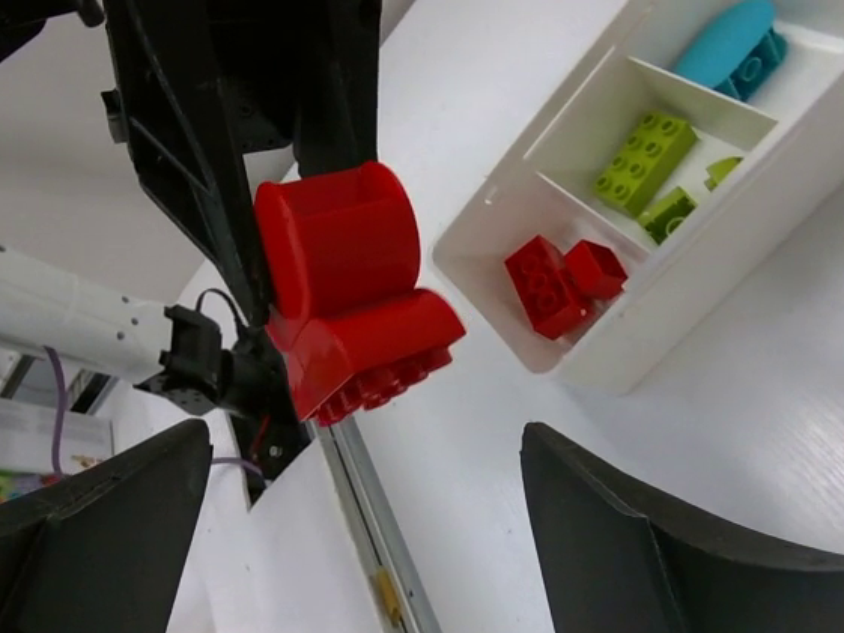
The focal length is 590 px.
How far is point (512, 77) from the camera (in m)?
0.529
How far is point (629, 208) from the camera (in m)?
0.389
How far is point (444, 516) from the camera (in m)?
0.447
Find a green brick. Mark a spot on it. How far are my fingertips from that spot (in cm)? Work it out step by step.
Where the fingertips would meet: at (363, 432), depth ≈ 14.9 cm
Green brick: at (659, 143), depth ≈ 38.0 cm
Ahead = object depth − fingertip depth = 38.0 − 14.9 = 23.1 cm
Right of the fingertips ≈ 18.3 cm
Down from the fingertips ≈ -15.7 cm
Total distance = √(ahead² + right² + down²) = √(23.1² + 18.3² + (-15.7)²) = 33.4 cm
